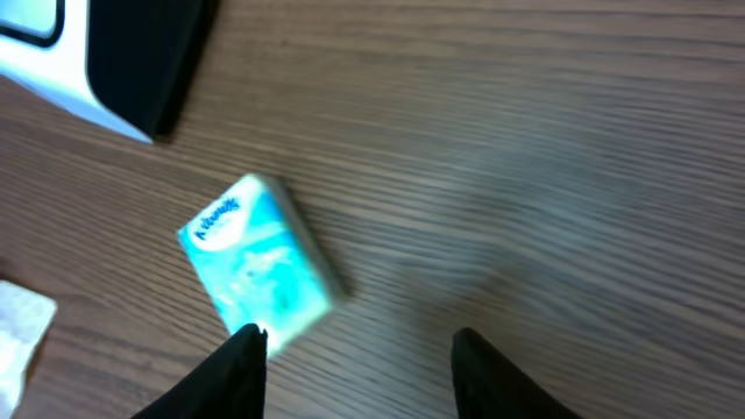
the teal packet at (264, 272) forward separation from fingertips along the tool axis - 6.7 centimeters
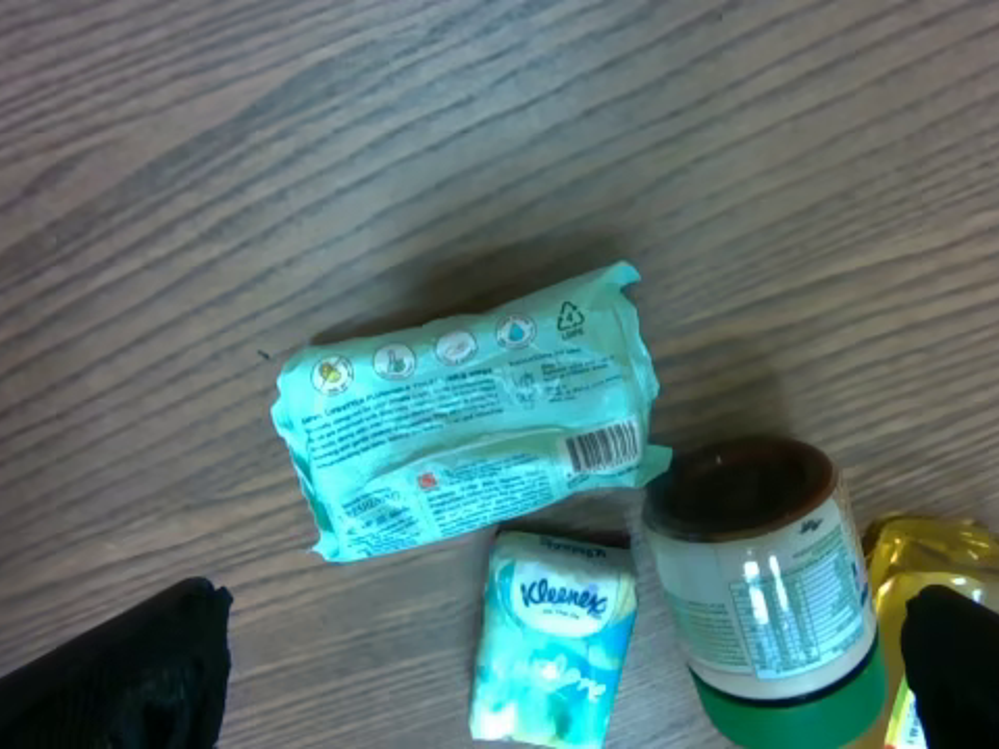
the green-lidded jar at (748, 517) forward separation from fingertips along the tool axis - 9.4 centimeters
